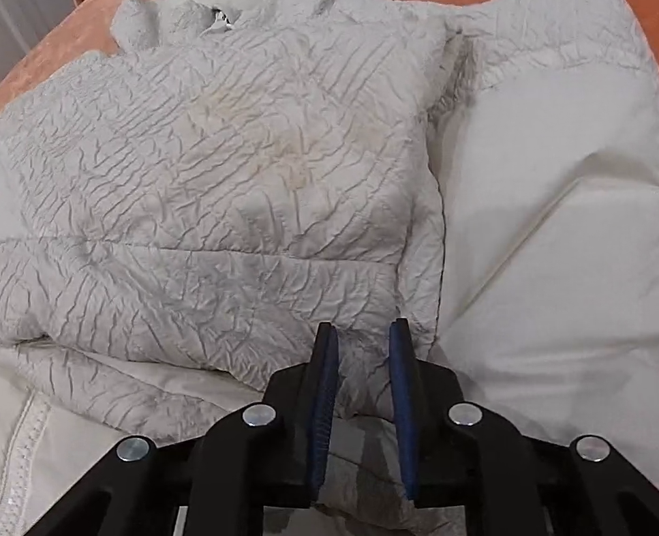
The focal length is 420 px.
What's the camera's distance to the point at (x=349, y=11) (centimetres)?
Approximately 20.6 centimetres
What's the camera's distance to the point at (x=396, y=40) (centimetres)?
Approximately 13.6 centimetres
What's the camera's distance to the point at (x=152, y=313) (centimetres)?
Approximately 12.3 centimetres
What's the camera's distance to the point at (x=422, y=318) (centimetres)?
Approximately 12.4 centimetres
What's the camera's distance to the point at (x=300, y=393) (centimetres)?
Approximately 9.0 centimetres
